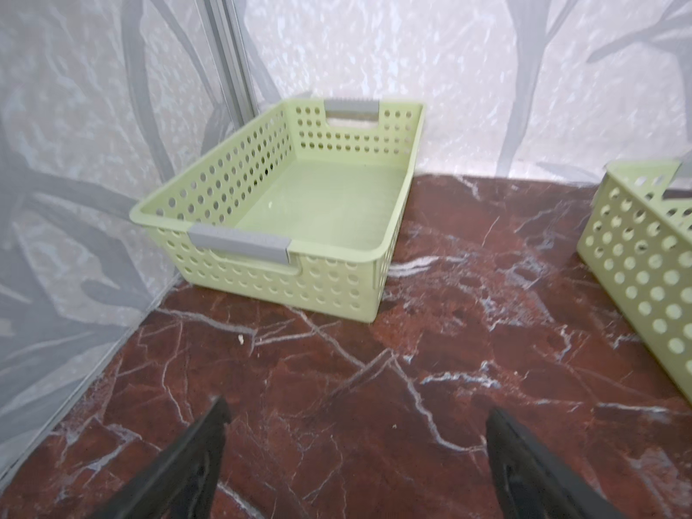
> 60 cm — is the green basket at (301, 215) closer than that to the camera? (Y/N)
Y
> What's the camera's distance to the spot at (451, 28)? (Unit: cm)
34.2 cm
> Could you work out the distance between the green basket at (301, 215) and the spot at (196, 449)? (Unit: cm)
29.5 cm
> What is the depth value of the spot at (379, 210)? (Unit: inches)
14.0 in
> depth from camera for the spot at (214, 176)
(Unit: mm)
313 mm
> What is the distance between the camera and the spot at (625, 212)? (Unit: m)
0.216 m
